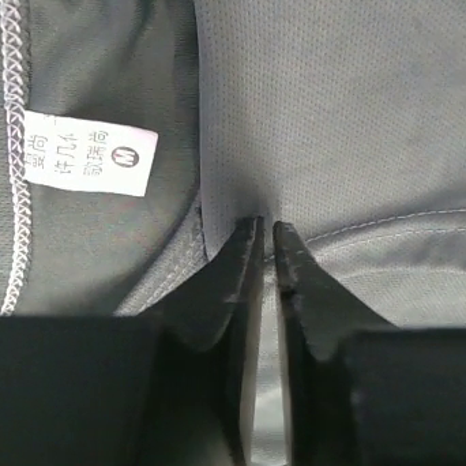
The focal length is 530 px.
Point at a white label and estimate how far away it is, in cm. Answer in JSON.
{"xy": [71, 154], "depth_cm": 13.4}
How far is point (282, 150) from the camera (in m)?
0.14
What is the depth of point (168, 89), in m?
0.13
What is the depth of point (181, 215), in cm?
15.6
